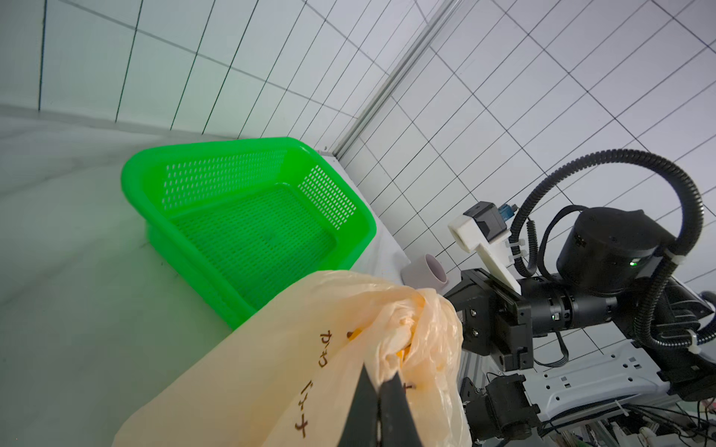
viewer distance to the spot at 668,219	56.2 centimeters.
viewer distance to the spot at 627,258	21.0 centimeters.
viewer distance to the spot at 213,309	32.1 centimeters.
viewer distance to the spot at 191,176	34.5 centimeters.
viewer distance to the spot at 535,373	45.2 centimeters.
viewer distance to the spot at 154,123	44.1 centimeters.
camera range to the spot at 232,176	42.0 centimeters.
